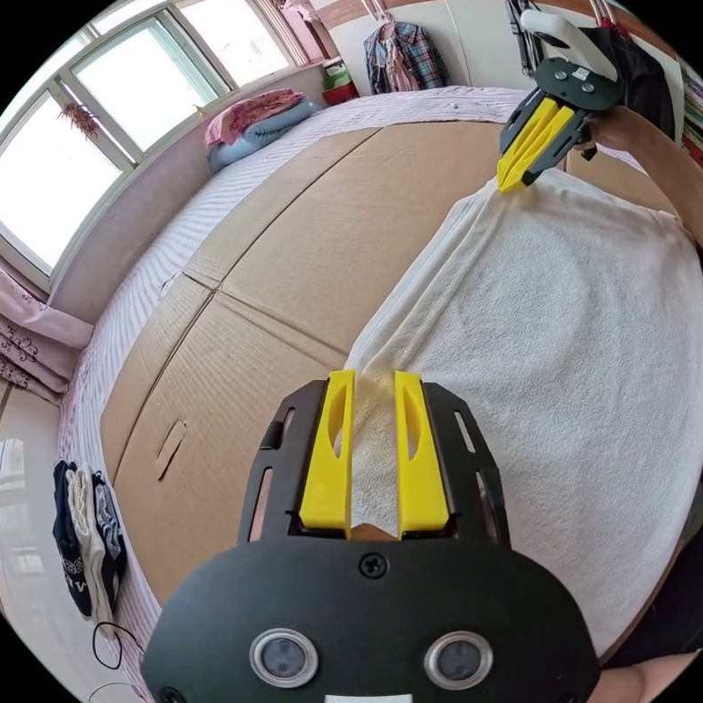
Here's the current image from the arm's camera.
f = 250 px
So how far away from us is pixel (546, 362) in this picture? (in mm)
235mm

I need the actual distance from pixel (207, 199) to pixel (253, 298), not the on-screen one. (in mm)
1512mm

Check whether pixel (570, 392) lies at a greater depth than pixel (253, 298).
no

